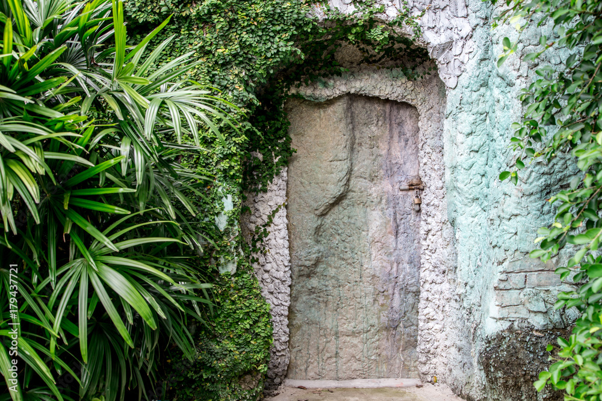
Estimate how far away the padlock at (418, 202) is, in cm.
403.5
